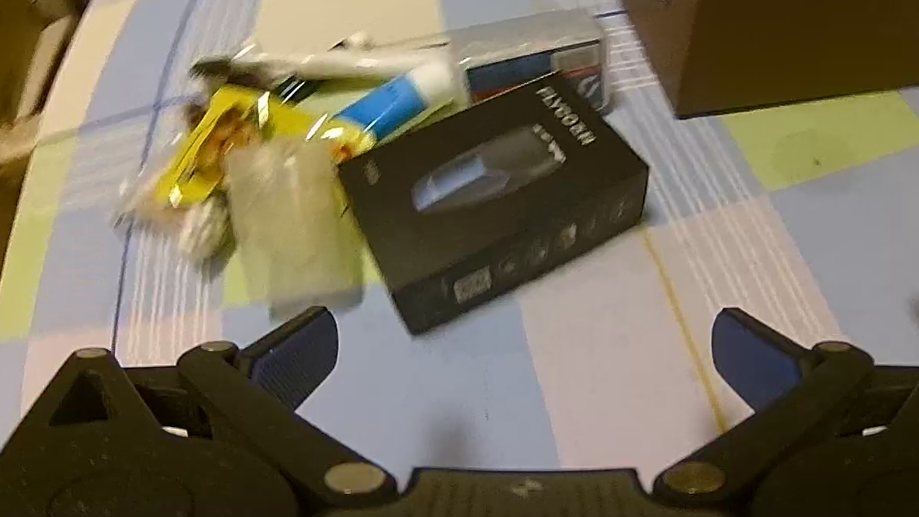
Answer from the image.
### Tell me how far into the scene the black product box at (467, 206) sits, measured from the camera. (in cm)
24.2 cm

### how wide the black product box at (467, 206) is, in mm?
84 mm

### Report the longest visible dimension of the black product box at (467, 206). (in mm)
121 mm

